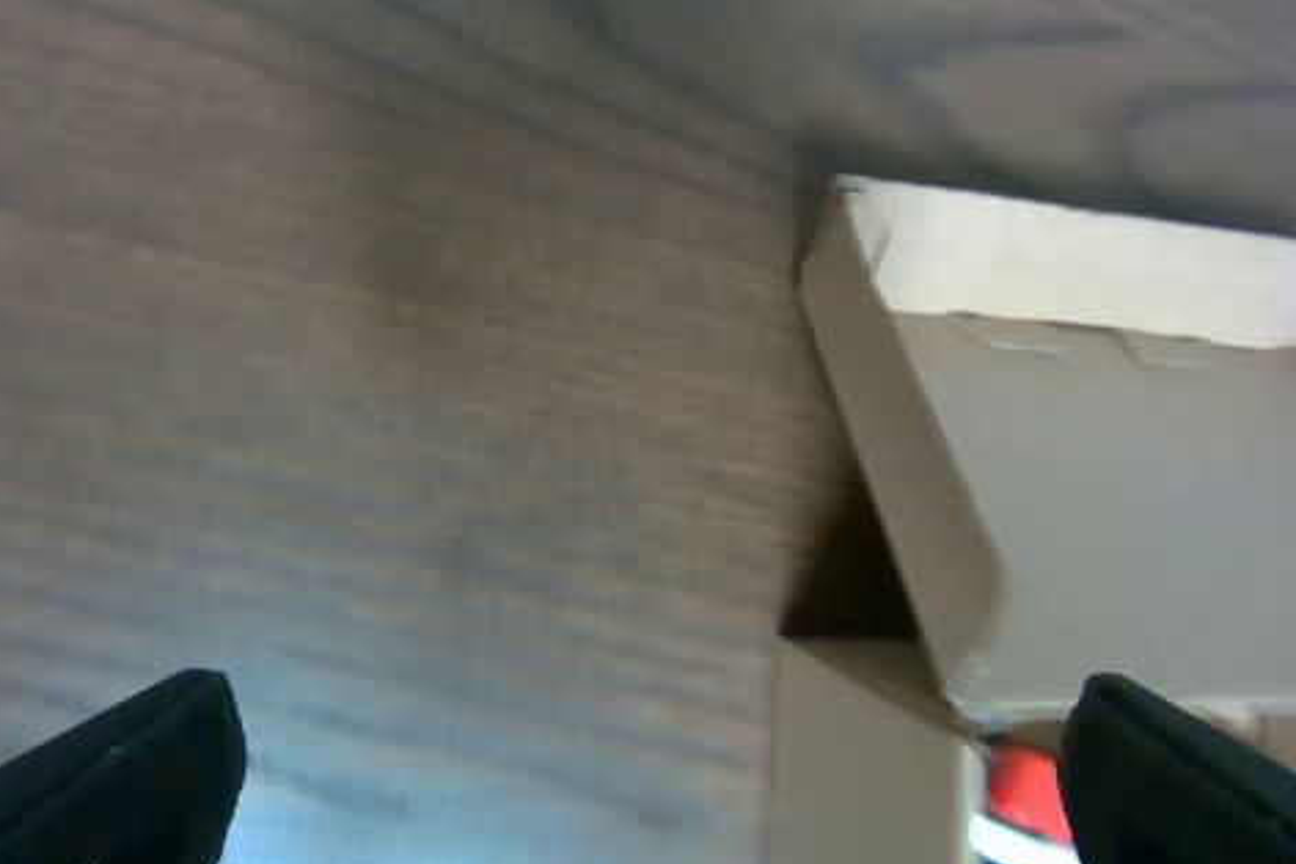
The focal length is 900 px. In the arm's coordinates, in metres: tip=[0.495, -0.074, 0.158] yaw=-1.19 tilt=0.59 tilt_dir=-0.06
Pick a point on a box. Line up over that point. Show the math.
Box: pixel (1184, 427)
Going straight down, the gripper lands at: (479, 563)
Offset right in the image ≈ 0.205 m
Offset up in the image ≈ 0.041 m
Image right, in the arm's axes = (cos(yaw), sin(yaw)) = (cos(-1.19), sin(-1.19)) = (0.372, -0.928)
Image up, in the arm's axes = (-sin(yaw), cos(yaw)) = (0.928, 0.372)
Move = offset right × image right + offset up × image up = 0.205 × (0.372, -0.928) + 0.041 × (0.928, 0.372) = (0.114, -0.175) m
New position = tip + move = (0.495, -0.074) + (0.114, -0.175) = (0.609, -0.249) m
Length of the move = √(0.114² + (-0.175)²) = 0.209 m
Lined up before the move (within 0.02 m)? 0.209 ≥ 0.02, so no
